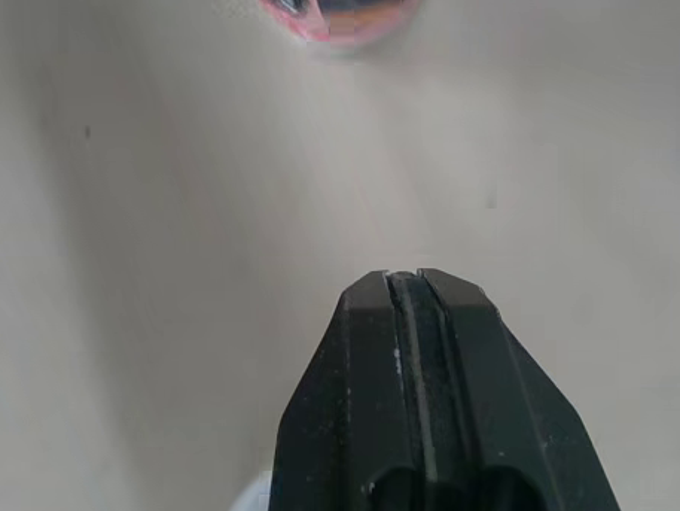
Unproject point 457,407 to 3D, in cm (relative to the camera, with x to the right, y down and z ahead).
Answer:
(1.3, 1.7, 6.4)

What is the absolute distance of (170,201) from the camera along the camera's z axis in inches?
6.96

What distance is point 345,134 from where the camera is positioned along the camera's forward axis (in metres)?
0.171

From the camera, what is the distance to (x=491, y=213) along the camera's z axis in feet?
0.523

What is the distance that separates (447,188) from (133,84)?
105 mm

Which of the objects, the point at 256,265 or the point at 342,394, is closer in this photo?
the point at 342,394

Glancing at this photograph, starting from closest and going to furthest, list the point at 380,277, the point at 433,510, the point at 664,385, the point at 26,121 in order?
the point at 433,510 → the point at 380,277 → the point at 664,385 → the point at 26,121

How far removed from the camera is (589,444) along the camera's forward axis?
0.063 metres

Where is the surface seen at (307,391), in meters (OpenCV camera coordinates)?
(-0.004, 0.016, 0.069)

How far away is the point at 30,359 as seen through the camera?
6.98 inches

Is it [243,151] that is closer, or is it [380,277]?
[380,277]

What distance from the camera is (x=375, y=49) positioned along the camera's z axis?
17.2 centimetres

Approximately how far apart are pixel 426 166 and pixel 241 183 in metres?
0.055

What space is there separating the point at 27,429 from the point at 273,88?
0.412 ft

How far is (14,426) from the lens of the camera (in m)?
0.175

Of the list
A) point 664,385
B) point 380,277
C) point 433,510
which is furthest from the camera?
point 664,385

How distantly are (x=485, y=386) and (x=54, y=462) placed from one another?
6.03 inches

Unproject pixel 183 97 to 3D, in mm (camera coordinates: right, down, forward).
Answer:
(-49, -49, 181)

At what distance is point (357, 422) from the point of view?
2.41 inches

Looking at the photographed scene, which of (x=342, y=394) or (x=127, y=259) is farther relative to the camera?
(x=127, y=259)

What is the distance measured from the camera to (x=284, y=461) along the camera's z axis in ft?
0.202

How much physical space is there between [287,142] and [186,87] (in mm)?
39
